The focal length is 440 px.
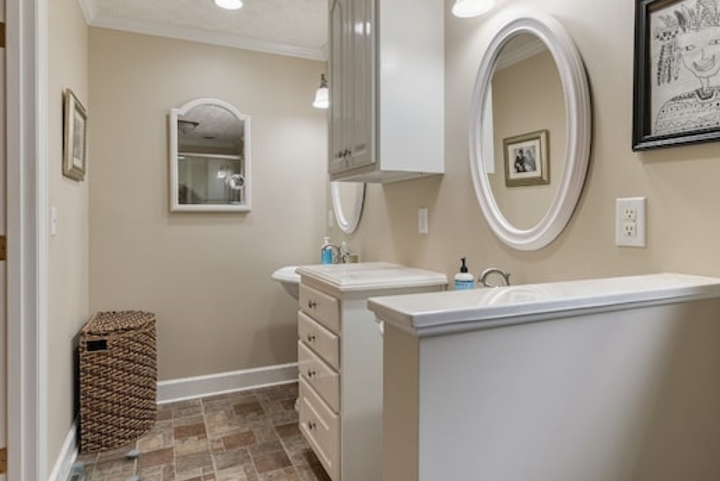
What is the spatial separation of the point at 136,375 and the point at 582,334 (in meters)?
2.29

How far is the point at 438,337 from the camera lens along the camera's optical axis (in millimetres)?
778

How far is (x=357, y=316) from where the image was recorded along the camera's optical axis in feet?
5.89

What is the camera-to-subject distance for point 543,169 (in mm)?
1490

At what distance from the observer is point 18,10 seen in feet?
5.09

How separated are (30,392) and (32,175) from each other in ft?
2.59

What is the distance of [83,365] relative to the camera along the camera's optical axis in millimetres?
2282

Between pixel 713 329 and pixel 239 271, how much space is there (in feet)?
8.97

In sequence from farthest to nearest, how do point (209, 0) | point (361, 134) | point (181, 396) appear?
point (181, 396)
point (209, 0)
point (361, 134)

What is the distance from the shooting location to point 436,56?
198 centimetres

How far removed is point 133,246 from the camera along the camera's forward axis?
290cm

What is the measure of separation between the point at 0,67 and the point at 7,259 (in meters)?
0.68

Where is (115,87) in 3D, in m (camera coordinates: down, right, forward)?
(-0.98, -1.56, 2.80)

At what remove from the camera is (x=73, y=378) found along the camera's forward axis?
7.71 ft

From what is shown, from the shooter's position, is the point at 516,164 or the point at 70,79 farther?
the point at 70,79

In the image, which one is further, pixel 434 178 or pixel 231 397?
pixel 231 397

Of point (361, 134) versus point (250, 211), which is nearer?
point (361, 134)

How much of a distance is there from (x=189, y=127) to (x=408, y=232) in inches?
68.1

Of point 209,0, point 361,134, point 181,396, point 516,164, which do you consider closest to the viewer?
point 516,164

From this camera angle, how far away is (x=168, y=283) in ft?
9.83

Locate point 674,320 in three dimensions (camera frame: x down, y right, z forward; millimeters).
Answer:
(183, 720, 1008)

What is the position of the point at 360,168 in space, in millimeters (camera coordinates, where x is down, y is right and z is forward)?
(-336, 1, 2032)

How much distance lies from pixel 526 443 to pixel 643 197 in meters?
0.76
